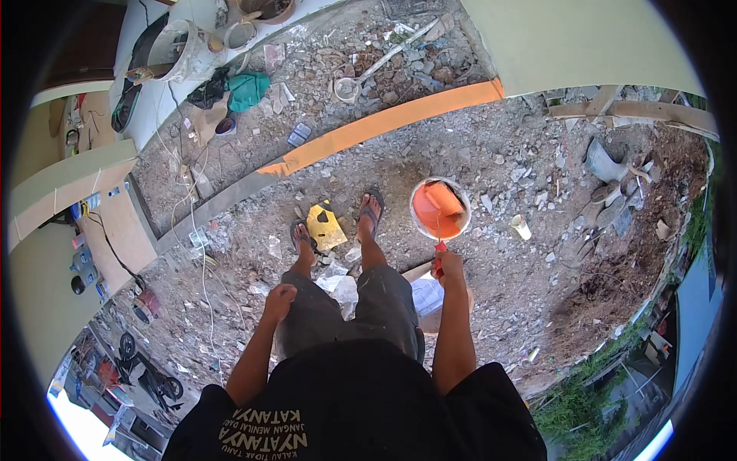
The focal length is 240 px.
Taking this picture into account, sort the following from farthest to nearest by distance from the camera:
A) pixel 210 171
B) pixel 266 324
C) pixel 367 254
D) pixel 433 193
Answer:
1. pixel 210 171
2. pixel 433 193
3. pixel 367 254
4. pixel 266 324

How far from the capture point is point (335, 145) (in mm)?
1089

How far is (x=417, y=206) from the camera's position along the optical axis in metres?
1.16

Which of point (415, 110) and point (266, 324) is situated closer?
point (266, 324)

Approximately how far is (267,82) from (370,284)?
44.16 inches

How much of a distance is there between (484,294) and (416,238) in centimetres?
61.0

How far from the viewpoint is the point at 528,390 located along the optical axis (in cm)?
233.2

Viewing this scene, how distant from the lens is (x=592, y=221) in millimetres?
1060

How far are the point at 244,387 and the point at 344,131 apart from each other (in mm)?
1075

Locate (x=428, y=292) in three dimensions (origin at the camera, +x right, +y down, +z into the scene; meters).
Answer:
(0.329, 0.351, 1.309)

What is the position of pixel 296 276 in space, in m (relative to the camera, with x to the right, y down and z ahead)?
(-0.258, 0.153, 0.774)

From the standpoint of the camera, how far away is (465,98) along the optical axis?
3.265 ft

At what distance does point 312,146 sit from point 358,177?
278 millimetres

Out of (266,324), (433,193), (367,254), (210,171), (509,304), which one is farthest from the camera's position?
(509,304)

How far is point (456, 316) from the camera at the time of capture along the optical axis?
475 mm

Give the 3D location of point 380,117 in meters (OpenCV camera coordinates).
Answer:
(0.044, -0.548, 1.044)

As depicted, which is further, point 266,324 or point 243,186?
point 243,186

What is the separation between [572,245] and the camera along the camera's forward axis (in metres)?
1.17

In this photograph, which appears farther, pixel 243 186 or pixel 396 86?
pixel 243 186

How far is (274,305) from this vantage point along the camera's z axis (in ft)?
1.77

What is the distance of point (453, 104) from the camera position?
101.6 centimetres

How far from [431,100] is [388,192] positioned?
525mm

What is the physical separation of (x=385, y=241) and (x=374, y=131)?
22.63 inches
